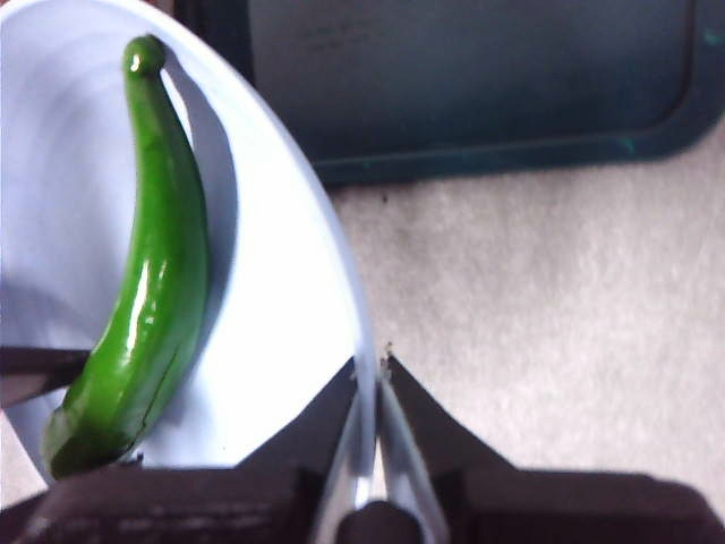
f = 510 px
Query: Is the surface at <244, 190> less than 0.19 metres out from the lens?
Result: yes
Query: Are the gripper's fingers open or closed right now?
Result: Nearly closed, around the rim.
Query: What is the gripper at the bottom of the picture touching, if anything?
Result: Its fingers appear to be pinching the rim of the pale bowl-like dish.
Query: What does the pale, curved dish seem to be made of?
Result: It looks like smooth plastic, though it could be another glossy material.
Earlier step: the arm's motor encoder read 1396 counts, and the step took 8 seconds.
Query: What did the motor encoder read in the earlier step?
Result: The motor encoder read 1396 counts.
